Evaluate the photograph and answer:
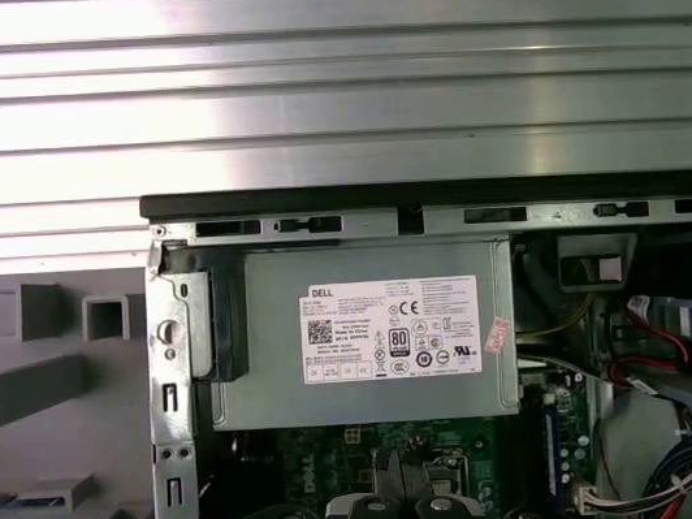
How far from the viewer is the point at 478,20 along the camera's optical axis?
15.33 inches

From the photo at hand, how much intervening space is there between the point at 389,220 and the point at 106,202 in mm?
263

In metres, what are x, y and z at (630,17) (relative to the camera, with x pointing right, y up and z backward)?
(0.218, 0.186, -0.387)

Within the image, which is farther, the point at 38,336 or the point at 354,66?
the point at 354,66

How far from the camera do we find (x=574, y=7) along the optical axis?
15.28 inches

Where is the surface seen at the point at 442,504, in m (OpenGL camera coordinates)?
(0.020, -0.051, -0.106)

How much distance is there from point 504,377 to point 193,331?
0.436 ft

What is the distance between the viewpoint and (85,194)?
389 mm

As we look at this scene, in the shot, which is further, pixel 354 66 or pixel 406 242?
pixel 354 66

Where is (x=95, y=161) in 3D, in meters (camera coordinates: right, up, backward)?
(-0.186, 0.072, -0.390)

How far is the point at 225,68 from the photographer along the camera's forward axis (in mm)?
391

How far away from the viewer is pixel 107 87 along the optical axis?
0.393 m

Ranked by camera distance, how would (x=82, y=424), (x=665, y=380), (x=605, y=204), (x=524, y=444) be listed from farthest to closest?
(x=82, y=424), (x=524, y=444), (x=665, y=380), (x=605, y=204)

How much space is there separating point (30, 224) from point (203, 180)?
0.133m

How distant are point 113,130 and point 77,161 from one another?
0.036m

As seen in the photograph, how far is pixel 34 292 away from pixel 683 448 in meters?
0.436

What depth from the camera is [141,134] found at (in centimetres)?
39.1

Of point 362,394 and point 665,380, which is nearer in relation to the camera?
point 362,394

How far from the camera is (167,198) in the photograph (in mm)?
213

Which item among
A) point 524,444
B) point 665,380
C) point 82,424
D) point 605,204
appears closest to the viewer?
point 605,204

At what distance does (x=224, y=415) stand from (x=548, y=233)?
16.2cm

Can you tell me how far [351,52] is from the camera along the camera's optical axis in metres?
0.390

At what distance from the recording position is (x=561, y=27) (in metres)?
0.388
